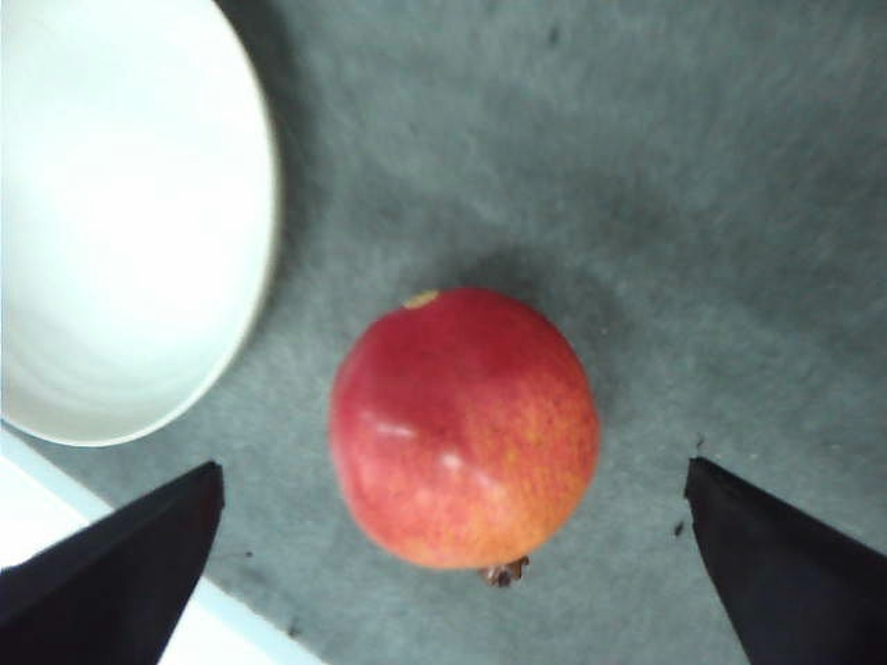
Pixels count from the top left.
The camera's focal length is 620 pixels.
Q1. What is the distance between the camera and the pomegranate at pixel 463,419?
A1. roughly 151 millimeters

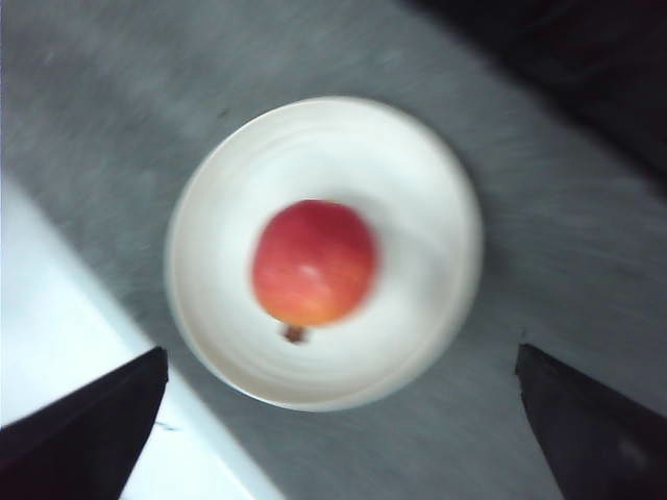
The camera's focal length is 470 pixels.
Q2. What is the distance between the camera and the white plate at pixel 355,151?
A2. roughly 328 millimeters

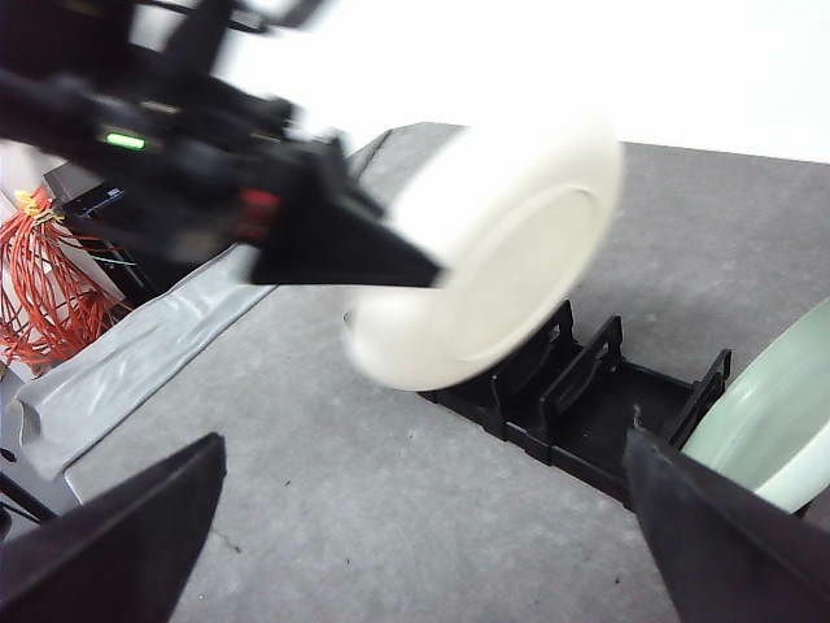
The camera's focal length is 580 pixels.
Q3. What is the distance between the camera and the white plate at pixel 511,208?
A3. roughly 285 millimeters

